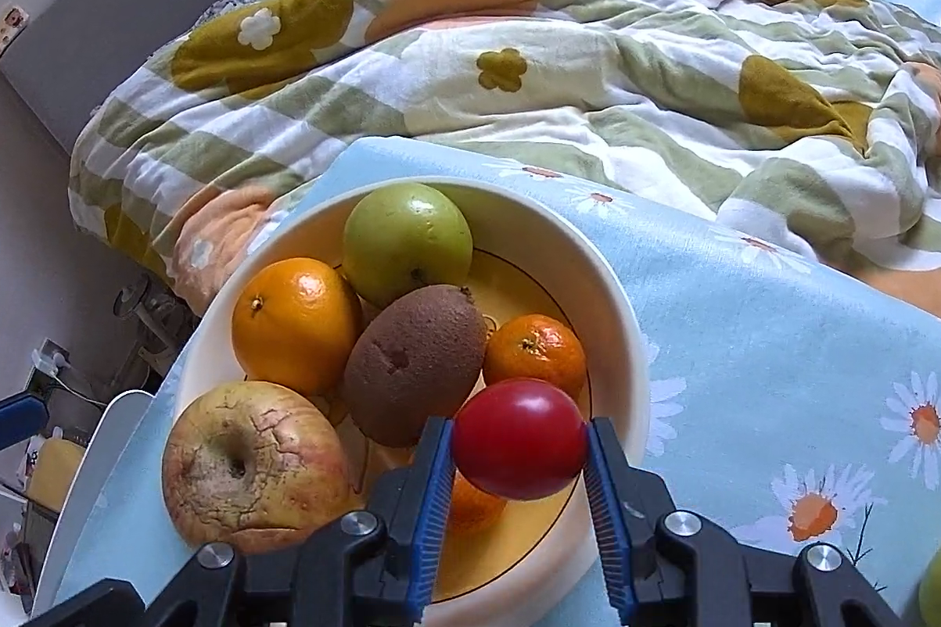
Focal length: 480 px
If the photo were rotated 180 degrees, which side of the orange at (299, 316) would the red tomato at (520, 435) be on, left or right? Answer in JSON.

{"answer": "left"}

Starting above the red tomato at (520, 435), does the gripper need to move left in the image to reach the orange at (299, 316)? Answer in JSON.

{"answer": "yes"}

